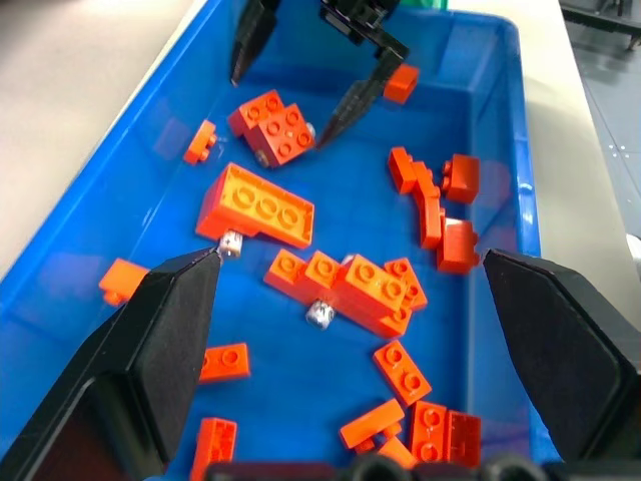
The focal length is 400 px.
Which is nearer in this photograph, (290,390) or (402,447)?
(402,447)

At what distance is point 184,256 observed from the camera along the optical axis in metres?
0.089

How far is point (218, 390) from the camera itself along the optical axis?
19.6 cm

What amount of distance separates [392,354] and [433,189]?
0.359 ft

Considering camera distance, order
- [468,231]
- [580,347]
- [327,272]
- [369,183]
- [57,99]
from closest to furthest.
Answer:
[580,347] → [327,272] → [468,231] → [369,183] → [57,99]

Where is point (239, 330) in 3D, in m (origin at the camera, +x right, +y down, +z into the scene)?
(-0.043, 0.048, 0.214)

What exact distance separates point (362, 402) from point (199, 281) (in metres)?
0.138

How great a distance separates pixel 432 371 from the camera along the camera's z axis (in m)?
0.203

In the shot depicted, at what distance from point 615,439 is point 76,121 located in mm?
358

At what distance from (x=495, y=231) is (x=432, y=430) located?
0.351 feet

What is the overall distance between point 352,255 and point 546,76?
27.0cm

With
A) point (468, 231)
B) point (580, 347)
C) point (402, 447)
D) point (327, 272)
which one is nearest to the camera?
point (580, 347)

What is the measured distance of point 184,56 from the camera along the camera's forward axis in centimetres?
25.8

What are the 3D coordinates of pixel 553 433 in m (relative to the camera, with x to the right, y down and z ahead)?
(0.044, 0.036, 0.073)

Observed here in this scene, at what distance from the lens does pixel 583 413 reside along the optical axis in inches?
2.57

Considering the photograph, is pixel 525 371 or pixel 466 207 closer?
pixel 525 371

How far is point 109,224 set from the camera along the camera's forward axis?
21.4 cm

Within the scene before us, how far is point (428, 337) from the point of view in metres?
0.213

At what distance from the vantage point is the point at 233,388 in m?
0.197

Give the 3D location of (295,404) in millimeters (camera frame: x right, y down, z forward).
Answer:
(-12, 80, 194)

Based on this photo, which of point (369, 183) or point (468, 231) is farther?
point (369, 183)

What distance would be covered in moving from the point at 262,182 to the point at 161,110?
0.081m

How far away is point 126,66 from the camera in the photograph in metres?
0.343
